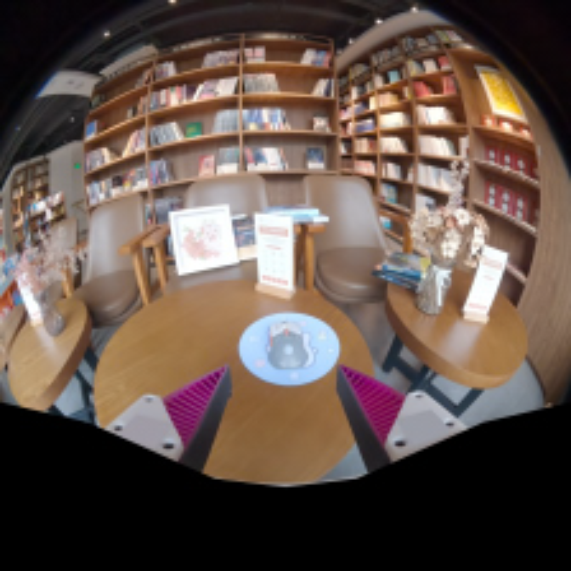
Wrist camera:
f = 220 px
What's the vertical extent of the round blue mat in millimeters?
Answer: Its top is 47 mm up.
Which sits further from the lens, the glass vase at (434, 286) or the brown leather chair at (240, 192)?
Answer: My answer is the brown leather chair.
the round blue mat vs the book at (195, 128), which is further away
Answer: The book lies farther out.
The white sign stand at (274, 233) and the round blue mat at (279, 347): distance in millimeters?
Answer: Somewhere around 277 mm.
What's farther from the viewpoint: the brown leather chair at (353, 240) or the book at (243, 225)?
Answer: The brown leather chair is more distant.
